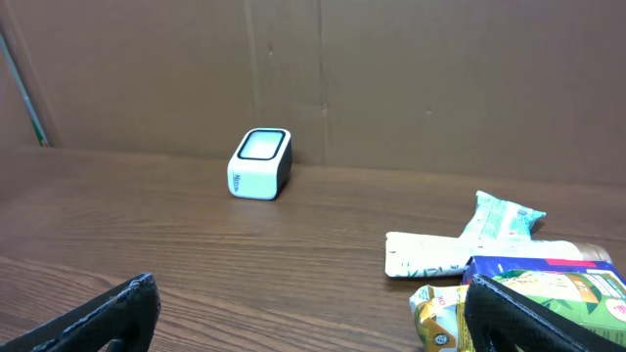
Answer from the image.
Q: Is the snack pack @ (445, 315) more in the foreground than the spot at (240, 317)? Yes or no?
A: yes
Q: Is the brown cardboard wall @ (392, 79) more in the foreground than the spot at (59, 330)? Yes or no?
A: no
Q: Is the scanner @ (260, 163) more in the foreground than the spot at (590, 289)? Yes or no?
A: no
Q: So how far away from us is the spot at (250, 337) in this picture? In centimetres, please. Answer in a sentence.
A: Along the camera's viewing axis, the spot at (250, 337) is 29.5 cm out.
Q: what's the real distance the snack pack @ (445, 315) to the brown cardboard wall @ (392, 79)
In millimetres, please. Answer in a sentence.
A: The direct distance between the snack pack @ (445, 315) and the brown cardboard wall @ (392, 79) works out to 433 mm.
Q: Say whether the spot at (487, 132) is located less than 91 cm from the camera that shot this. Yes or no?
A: yes
